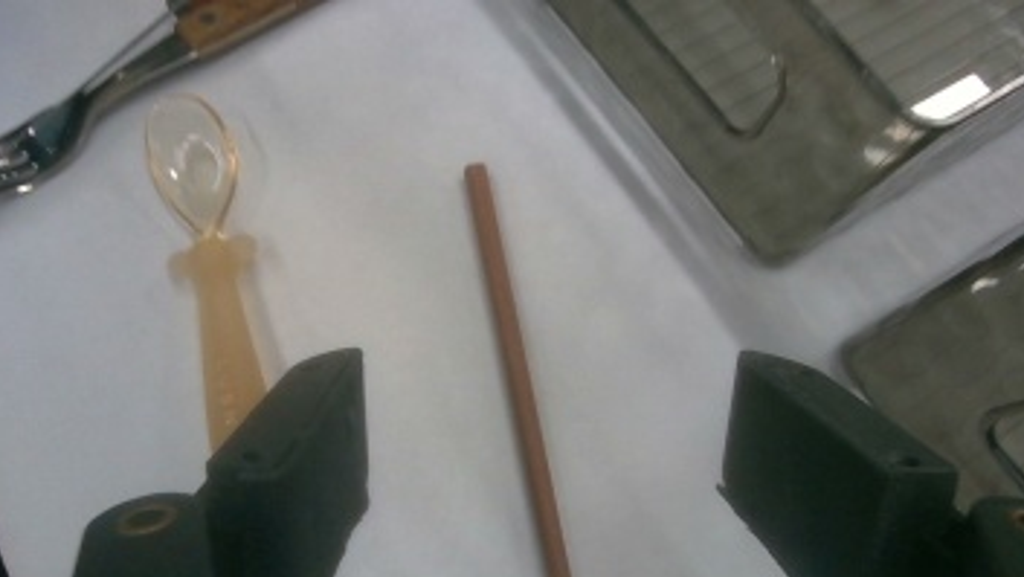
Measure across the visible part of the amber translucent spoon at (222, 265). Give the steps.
True span: about 2.1 cm
Edge pixels: (181, 275), (249, 259)
Apparent span = sqrt((249 - 181)^2 + (275 - 259)^2) = 70 px
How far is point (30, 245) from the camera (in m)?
0.199
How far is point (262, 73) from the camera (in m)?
0.227
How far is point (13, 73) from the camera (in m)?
0.220
